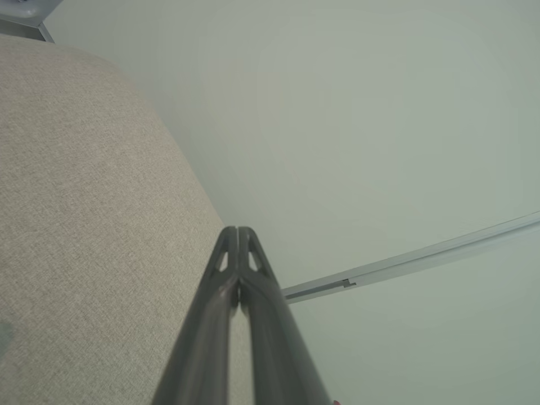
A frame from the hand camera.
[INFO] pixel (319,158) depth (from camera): 0.691 metres
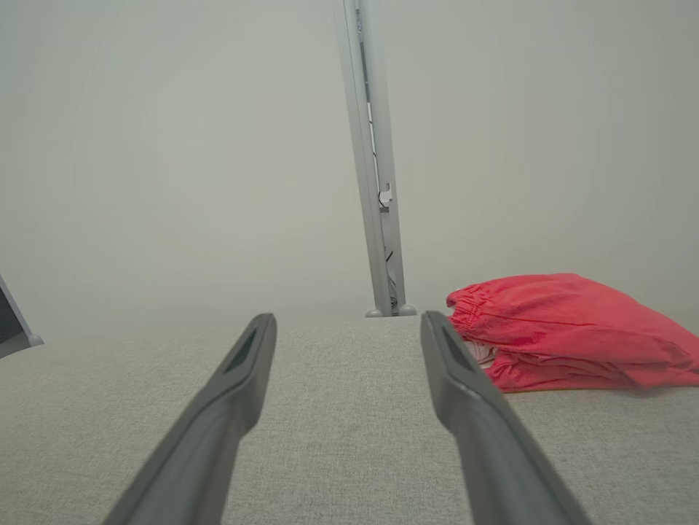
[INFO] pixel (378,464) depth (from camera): 0.239 metres
